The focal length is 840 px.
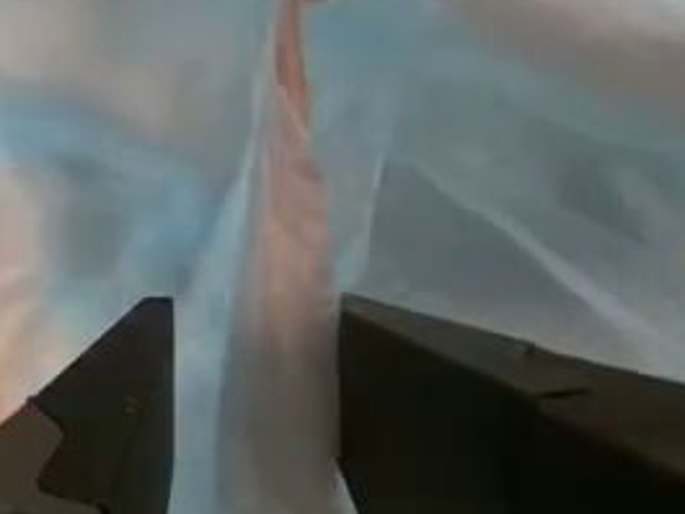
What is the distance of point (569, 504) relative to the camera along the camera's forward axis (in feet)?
0.213

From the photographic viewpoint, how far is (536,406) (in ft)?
0.225

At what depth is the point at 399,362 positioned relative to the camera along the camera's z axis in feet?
0.296

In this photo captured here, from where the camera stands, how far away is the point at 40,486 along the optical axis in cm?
5.9
